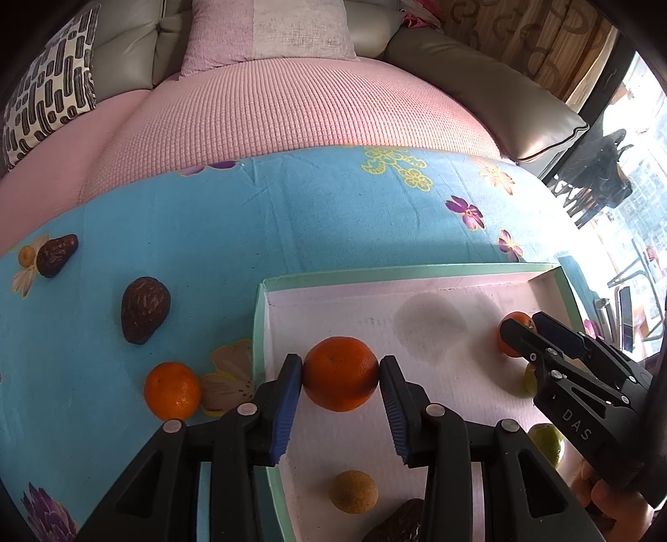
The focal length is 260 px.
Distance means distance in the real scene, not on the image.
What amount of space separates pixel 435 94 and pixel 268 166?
0.433m

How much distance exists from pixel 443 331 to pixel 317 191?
15.1 centimetres

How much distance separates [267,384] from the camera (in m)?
0.092

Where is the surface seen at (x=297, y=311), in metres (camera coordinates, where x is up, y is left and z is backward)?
(-0.011, 0.025, -0.159)

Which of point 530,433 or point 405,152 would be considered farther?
point 405,152

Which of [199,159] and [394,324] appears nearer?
[394,324]

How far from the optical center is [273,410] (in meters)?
0.076

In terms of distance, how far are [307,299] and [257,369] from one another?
0.057 m

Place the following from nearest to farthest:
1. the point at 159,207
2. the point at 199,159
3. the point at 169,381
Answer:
the point at 169,381 < the point at 159,207 < the point at 199,159

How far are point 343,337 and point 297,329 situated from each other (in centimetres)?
4.0

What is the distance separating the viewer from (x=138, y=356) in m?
0.129

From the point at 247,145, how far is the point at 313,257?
0.182 meters

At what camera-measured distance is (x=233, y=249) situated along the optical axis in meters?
0.172

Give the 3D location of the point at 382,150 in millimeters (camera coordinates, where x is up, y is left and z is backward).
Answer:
(161, -50, -253)

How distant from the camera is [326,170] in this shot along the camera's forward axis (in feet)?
0.722

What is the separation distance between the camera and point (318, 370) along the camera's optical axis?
112 millimetres

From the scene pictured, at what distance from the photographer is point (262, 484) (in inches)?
4.47

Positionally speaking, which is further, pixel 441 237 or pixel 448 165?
pixel 448 165

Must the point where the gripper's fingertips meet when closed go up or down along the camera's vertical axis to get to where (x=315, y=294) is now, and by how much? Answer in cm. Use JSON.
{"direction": "up", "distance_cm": 3.4}

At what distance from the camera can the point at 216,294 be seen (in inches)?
6.19

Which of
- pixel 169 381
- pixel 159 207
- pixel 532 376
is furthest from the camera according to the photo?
pixel 159 207

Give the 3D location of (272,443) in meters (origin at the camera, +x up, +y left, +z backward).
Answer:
(-0.045, 0.020, -0.066)

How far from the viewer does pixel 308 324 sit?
0.514 feet

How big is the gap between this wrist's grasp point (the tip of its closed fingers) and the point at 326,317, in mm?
36

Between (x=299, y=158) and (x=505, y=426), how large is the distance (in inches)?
10.08

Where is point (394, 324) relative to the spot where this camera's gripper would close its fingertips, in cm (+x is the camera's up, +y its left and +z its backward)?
(1.4, -3.8, -3.6)

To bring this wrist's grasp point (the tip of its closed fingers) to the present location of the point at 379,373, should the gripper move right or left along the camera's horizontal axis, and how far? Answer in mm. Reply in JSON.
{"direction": "right", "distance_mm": 20}
